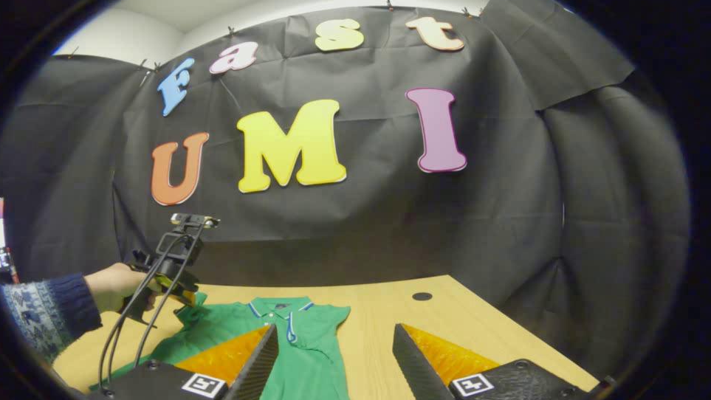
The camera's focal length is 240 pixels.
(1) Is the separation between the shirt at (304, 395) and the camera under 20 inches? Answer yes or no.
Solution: Yes.
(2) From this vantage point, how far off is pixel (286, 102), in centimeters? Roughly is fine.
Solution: ~74 centimeters.
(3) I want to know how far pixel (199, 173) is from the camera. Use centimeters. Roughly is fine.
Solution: ~71 centimeters.
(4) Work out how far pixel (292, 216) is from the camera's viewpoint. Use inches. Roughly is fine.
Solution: ~27 inches.
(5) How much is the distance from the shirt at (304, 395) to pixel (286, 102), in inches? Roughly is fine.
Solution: ~35 inches.
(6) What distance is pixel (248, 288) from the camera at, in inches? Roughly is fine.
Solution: ~26 inches.
